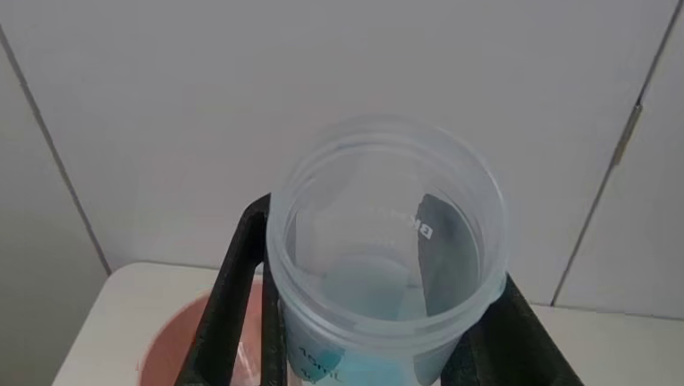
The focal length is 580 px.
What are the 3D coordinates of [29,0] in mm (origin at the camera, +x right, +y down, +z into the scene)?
(-187, -115, 340)

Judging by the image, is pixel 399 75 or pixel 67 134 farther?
pixel 67 134

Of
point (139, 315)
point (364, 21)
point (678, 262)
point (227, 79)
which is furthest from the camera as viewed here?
point (139, 315)

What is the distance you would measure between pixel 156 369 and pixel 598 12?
33.8 centimetres

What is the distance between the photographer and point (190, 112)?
39.0 centimetres

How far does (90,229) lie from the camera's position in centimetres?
49.1

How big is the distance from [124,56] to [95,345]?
24.4cm

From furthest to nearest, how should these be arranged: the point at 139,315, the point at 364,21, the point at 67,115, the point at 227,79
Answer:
the point at 139,315 > the point at 67,115 > the point at 227,79 > the point at 364,21

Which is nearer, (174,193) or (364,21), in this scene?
(364,21)

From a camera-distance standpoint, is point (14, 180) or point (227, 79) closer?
point (227, 79)

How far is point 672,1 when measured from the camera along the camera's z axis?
31.0cm

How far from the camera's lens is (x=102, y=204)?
18.33 inches

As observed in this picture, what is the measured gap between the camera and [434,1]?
1.049ft

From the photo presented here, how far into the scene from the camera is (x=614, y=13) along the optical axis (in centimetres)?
31.7

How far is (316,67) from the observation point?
35.6 centimetres

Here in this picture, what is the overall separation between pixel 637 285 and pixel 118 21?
42.2cm

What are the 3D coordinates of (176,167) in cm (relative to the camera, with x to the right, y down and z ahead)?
(-12.5, -1.9, 42.8)

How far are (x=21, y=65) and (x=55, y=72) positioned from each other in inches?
0.94

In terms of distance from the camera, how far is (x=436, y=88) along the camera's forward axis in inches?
14.08

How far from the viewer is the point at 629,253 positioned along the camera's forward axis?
439 millimetres

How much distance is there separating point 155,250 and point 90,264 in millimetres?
78

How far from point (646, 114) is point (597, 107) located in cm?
2.8

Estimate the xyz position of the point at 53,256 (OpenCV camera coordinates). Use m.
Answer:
(-0.275, 0.060, 0.527)
